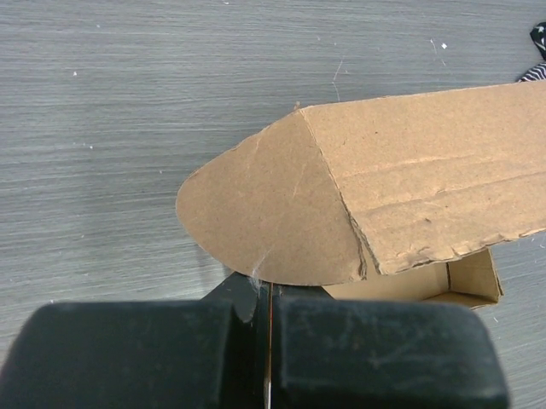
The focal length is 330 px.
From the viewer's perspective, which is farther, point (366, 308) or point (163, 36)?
point (163, 36)

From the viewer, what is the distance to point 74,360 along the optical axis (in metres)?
0.03

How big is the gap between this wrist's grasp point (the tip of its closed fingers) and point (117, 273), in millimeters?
214

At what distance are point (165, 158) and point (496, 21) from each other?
1.606ft

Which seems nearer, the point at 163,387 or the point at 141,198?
the point at 163,387

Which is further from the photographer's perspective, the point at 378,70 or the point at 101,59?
the point at 378,70

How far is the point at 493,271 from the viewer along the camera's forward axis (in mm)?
321

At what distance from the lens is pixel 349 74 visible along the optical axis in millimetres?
392

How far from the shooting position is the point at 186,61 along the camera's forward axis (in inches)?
13.47

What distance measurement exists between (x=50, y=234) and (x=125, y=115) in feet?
0.42

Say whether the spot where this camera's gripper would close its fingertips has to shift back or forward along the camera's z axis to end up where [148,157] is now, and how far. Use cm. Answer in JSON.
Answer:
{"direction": "forward", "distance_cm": 17.3}

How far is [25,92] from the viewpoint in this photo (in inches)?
11.79

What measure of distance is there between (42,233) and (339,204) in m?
0.29

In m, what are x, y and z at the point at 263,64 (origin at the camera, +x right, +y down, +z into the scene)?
(-0.011, -0.155, 0.364)

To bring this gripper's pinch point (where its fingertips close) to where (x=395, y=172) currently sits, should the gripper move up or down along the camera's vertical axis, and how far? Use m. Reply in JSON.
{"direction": "up", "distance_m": 0.029}

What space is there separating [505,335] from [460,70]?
0.34 m

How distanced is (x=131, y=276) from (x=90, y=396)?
0.30m

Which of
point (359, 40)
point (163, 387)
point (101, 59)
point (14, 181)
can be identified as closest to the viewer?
point (163, 387)

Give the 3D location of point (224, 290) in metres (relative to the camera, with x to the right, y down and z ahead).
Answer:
(-0.013, 0.022, 0.089)

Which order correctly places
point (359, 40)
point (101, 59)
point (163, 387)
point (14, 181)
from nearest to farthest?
point (163, 387) < point (14, 181) < point (101, 59) < point (359, 40)

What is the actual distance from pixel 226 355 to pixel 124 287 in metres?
0.30

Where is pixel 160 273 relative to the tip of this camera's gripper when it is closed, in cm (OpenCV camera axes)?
(-10.4, 4.6, 16.5)

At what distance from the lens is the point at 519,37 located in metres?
0.47

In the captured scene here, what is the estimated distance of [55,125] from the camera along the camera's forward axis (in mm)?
303

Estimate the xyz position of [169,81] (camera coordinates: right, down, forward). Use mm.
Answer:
(-105, -126, 335)

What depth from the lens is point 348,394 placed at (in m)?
0.03

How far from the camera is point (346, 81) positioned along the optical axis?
0.39 metres
